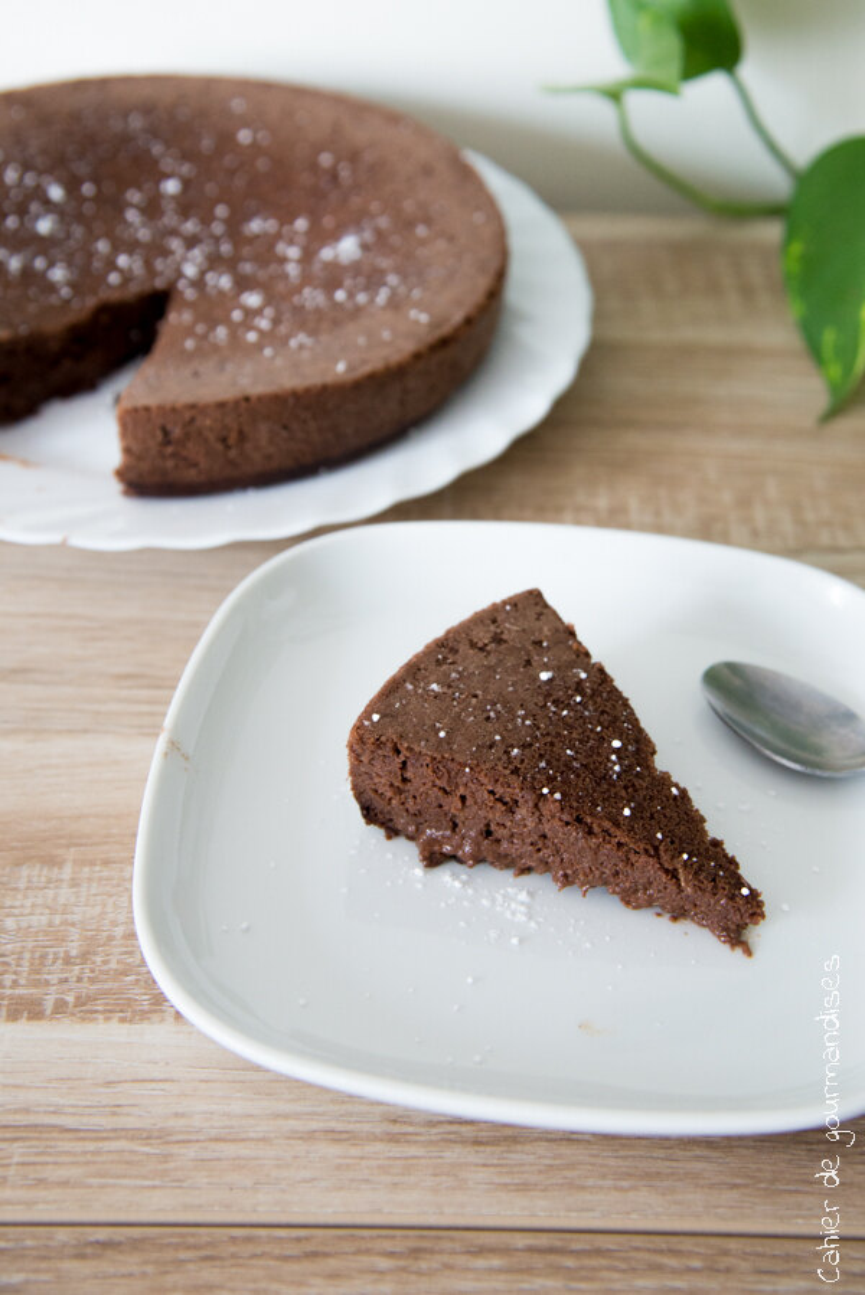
depth from camera for the chocolate cake at (539, 771)

approximately 16.4 inches

Looking from the camera, how much further away is pixel (754, 346) than pixel (216, 1094)?

approximately 7.4 inches

What's the distance from my viewpoint to pixel (424, 391)?

approximately 20.4 inches

